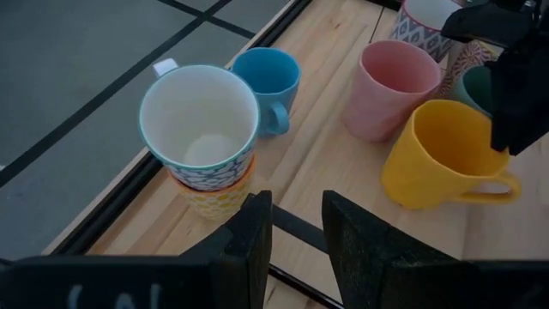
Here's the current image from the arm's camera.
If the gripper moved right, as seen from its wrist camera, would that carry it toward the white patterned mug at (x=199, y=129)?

no

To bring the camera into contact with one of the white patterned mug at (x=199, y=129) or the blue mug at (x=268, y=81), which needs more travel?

the blue mug

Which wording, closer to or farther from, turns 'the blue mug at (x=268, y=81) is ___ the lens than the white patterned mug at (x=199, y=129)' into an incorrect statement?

closer to

